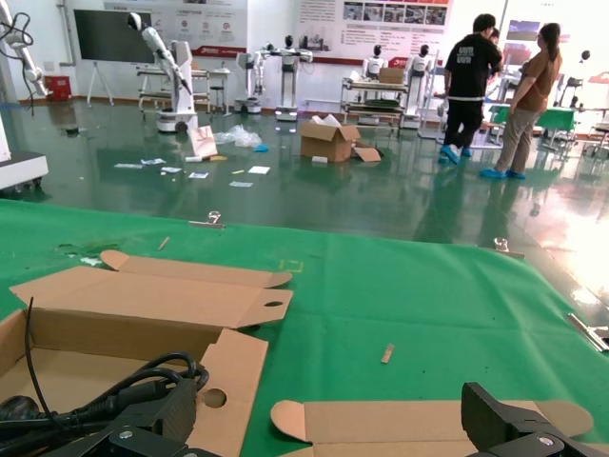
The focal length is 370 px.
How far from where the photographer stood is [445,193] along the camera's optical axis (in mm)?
3482

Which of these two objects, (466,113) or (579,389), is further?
(466,113)

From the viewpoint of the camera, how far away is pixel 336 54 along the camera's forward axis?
5564mm

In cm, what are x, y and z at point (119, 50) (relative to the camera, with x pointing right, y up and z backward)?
(-287.4, 276.6, -566.8)

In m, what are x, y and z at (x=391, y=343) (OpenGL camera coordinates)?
(0.106, -0.140, -0.465)

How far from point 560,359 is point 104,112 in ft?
20.951

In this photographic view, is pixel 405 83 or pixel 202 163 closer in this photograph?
pixel 202 163

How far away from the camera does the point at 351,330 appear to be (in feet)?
1.581

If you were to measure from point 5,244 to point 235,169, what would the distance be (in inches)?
125.42

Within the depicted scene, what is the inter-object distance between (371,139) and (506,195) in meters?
2.239

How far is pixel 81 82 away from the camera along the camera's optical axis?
5.957 m

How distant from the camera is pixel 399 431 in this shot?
0.343 metres

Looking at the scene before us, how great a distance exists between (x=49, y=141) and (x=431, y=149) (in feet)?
15.172

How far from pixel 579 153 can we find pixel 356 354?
242.04 inches

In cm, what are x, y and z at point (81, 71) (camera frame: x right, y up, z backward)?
(-358.5, 253.3, -587.0)

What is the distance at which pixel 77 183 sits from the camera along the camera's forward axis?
3.112 m

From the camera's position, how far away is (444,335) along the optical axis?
0.485 metres

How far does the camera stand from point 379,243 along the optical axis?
2.378 feet

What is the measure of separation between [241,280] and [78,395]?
10.28 inches

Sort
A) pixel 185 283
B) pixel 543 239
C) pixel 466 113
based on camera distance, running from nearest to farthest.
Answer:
pixel 185 283 < pixel 543 239 < pixel 466 113

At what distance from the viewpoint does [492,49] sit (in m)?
3.667

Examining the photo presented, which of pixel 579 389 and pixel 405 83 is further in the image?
pixel 405 83

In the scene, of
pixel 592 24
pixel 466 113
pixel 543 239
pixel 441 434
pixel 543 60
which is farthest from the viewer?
pixel 592 24
